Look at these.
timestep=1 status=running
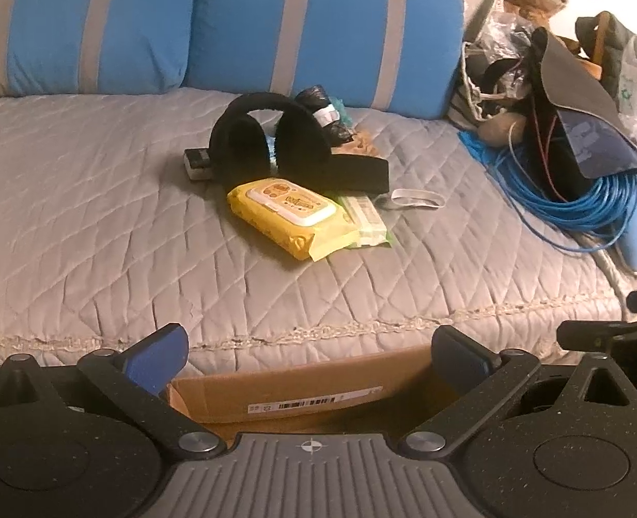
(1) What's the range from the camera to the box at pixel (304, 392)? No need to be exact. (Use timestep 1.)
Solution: 0.30 m, roughly.
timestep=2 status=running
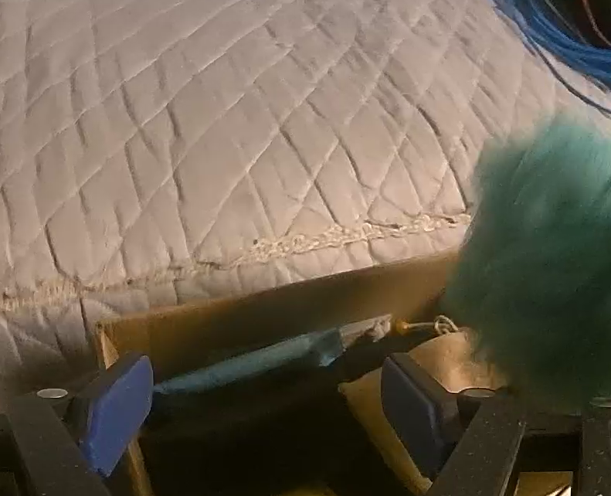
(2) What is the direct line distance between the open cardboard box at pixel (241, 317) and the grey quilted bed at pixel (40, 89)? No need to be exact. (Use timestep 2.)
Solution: Estimated: 0.24 m.
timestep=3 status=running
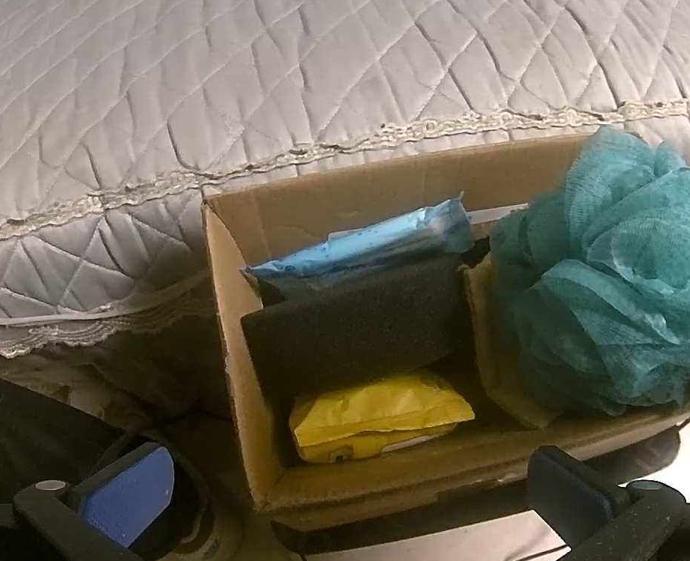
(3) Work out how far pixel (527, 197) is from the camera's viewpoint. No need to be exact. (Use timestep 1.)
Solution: Depth: 0.63 m.
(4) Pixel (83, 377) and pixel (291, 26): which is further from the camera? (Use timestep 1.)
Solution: Pixel (291, 26) is deeper.
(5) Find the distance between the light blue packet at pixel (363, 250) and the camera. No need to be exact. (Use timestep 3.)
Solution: Roughly 0.28 m.
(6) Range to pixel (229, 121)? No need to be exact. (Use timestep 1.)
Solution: About 0.38 m.
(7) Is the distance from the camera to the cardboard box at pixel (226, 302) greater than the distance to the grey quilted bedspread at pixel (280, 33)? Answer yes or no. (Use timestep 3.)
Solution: no
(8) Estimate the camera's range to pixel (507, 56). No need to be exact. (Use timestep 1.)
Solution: Depth: 0.70 m.
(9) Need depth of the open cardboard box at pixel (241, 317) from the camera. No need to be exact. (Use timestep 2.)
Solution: 0.31 m or so.
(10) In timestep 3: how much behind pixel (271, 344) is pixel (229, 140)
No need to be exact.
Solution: That's about 0.07 m.
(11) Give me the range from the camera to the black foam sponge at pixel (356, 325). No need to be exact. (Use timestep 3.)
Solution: The depth is 0.25 m.
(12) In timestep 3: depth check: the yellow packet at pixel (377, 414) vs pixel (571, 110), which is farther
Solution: Pixel (571, 110), it's more distant.
